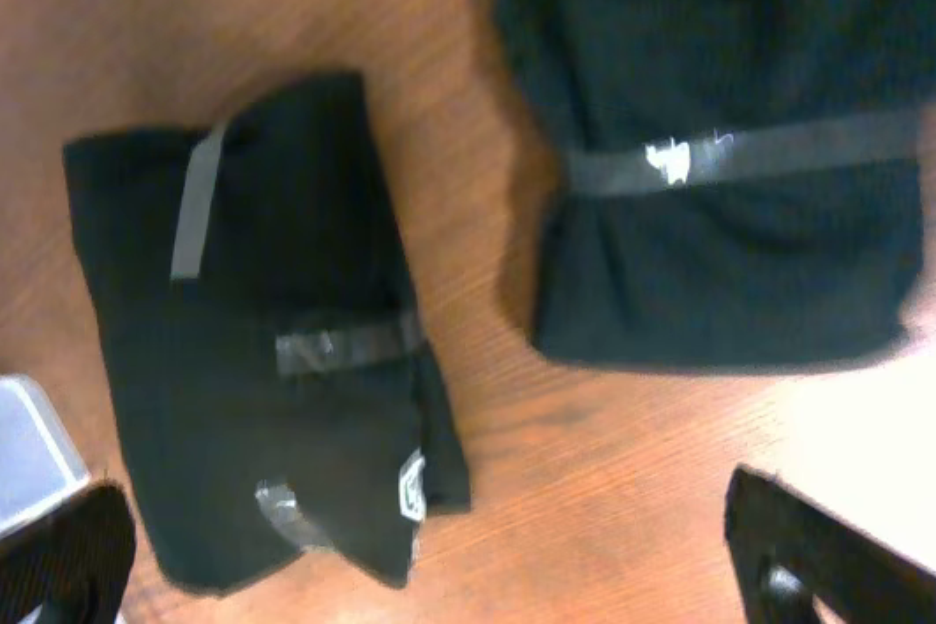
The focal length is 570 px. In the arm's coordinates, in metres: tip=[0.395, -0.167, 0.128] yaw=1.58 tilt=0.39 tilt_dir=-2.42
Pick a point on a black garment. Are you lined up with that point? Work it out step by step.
Black garment: pixel (735, 274)
Going straight down, the gripper lands at: (496, 347)
Error right in the picture ≈ 0.075 m
Error up in the picture ≈ 0.033 m
Picture right, in the arm's axes = (cos(yaw), sin(yaw)) = (cos(1.58), sin(1.58)) = (-0.009, 1.000)
Picture up, in the arm's axes = (-sin(yaw), cos(yaw)) = (-1.000, -0.009)
Move = error right × picture right + error up × picture up = 0.075 × (-0.009, 1.000) + 0.033 × (-1.000, -0.009) = (-0.034, 0.075) m
Target = tip + move = (0.395, -0.167) + (-0.034, 0.075) = (0.361, -0.092) m
Distance to move = √((-0.034)² + 0.075²) = 0.082 m
Lined up (within 0.02 m)? 0.082 ≥ 0.02, so no
